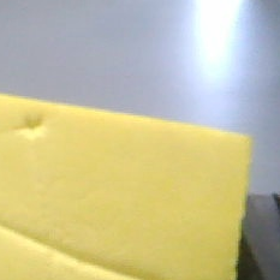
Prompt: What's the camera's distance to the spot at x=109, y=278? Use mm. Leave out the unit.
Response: 92

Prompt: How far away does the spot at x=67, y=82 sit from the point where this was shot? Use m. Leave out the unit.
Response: 2.345

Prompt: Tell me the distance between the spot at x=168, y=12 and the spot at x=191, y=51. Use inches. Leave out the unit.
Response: 17.2

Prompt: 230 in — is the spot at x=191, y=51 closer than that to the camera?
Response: Yes.

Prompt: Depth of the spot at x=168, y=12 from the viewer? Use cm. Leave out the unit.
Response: 298.2

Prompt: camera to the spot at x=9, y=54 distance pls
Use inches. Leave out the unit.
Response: 98.8

